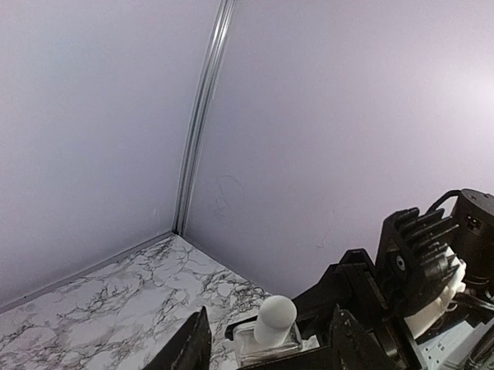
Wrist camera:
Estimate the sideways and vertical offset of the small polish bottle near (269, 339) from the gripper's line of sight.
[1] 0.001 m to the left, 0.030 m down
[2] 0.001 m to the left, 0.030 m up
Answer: [1] 0.001 m to the left, 0.030 m down
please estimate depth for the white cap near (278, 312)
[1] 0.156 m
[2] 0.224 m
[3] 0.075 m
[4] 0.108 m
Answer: [4] 0.108 m
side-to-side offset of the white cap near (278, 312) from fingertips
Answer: 0.003 m to the right
